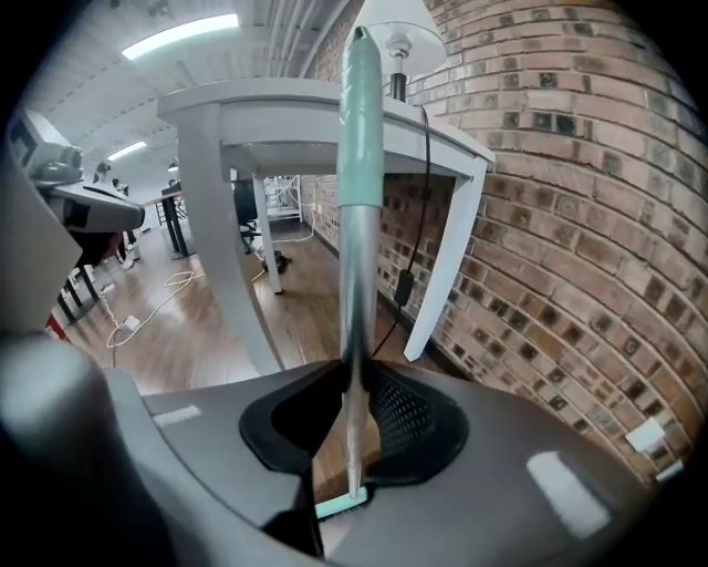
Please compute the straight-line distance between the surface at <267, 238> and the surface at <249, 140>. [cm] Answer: The distance is about 80.3 centimetres.
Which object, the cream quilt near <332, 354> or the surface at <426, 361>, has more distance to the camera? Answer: I can't see the cream quilt here.
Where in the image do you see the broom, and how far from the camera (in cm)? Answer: <357, 199>, 8.2 centimetres
